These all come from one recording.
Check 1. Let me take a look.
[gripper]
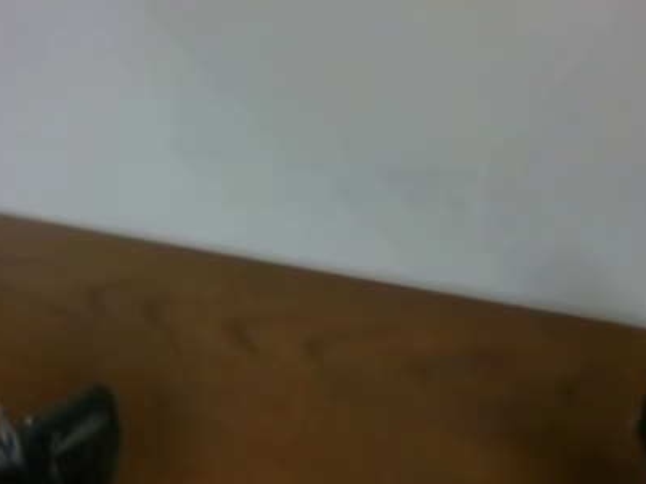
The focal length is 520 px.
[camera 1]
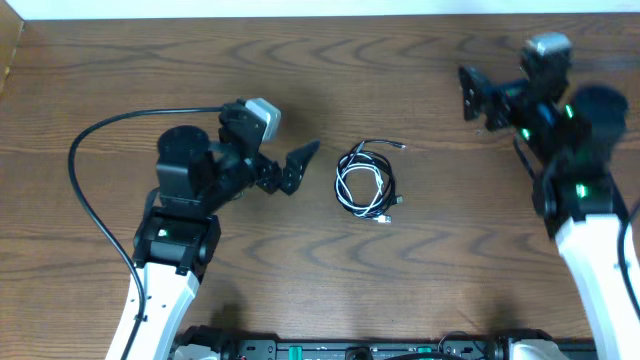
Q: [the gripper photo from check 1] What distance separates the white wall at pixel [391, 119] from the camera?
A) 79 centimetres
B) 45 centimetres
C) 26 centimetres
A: B) 45 centimetres
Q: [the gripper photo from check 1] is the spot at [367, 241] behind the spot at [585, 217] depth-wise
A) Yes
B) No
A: A) Yes
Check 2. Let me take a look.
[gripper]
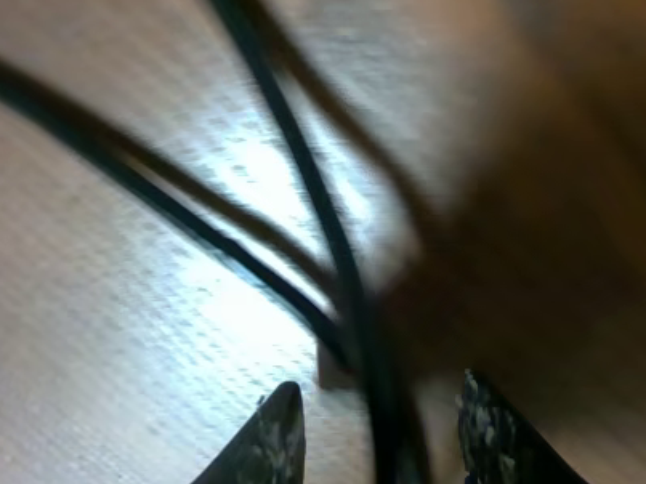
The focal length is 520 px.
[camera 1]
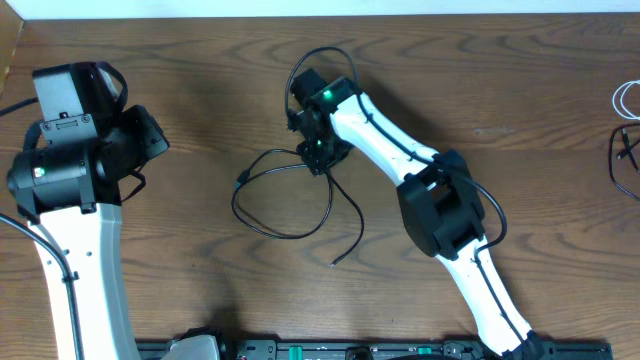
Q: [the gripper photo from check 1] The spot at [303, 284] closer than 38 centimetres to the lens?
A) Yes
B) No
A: B) No
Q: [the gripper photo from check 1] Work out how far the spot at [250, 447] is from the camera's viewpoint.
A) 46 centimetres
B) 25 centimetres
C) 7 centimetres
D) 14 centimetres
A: A) 46 centimetres
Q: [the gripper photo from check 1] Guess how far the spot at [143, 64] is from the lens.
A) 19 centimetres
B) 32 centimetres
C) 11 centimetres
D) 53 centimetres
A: D) 53 centimetres
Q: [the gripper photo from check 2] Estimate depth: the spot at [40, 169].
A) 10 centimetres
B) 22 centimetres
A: A) 10 centimetres
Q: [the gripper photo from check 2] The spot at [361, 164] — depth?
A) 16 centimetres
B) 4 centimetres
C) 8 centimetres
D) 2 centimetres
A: C) 8 centimetres
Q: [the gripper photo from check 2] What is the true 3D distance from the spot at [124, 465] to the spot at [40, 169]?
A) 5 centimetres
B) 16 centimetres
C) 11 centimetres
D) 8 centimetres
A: D) 8 centimetres
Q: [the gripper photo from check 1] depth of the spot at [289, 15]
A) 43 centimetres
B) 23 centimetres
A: A) 43 centimetres
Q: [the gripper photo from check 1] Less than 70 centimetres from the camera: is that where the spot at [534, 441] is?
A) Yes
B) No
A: A) Yes
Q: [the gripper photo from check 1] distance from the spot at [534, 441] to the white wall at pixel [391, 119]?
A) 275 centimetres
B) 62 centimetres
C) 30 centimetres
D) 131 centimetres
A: C) 30 centimetres
